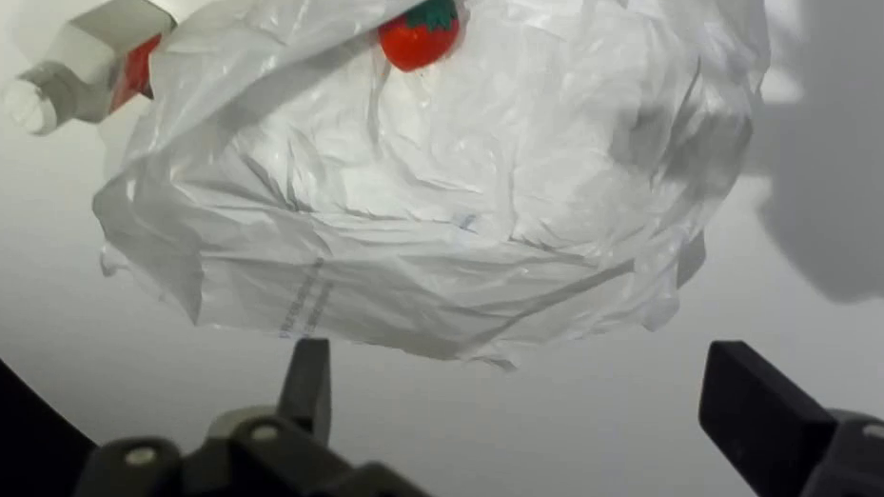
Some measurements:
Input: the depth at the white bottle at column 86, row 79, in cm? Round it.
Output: 38 cm
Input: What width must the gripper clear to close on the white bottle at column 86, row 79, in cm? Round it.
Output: 5 cm
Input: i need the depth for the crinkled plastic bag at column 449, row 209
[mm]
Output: 462 mm
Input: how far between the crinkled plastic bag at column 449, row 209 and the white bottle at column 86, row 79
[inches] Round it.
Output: 9 in
